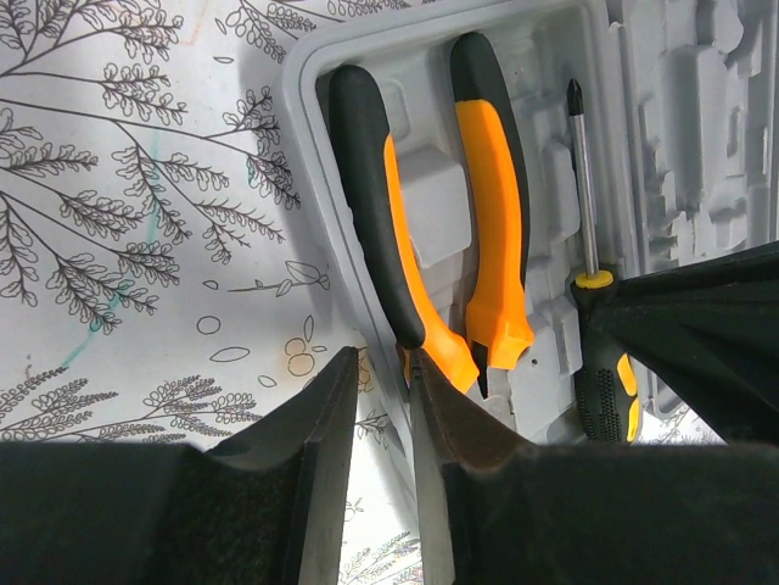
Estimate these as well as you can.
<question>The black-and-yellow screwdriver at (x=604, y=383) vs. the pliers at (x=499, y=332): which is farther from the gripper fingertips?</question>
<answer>black-and-yellow screwdriver</answer>
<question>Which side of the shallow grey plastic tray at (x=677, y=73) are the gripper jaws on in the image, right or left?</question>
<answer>left</answer>
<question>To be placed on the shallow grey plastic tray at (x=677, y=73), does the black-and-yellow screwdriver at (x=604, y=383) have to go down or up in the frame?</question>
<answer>up</answer>
